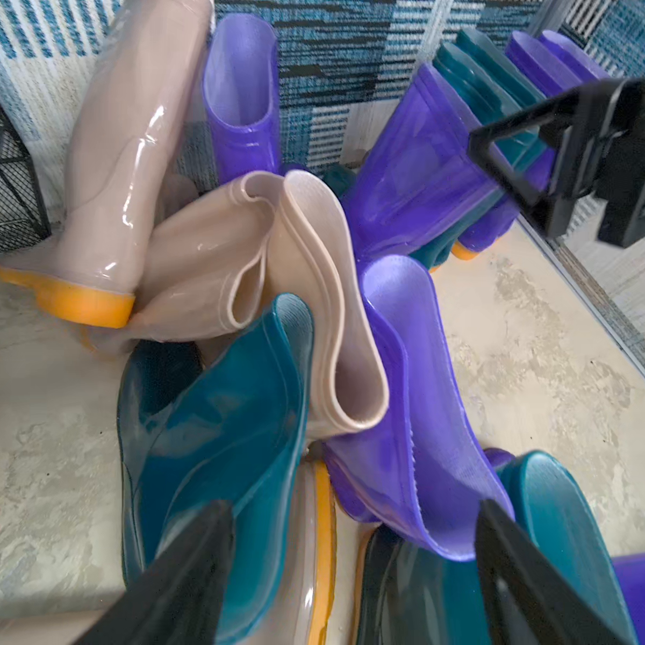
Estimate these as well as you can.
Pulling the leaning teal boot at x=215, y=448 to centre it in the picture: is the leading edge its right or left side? right
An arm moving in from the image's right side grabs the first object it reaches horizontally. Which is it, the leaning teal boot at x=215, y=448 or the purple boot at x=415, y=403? the purple boot
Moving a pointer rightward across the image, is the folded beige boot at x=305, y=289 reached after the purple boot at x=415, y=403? no
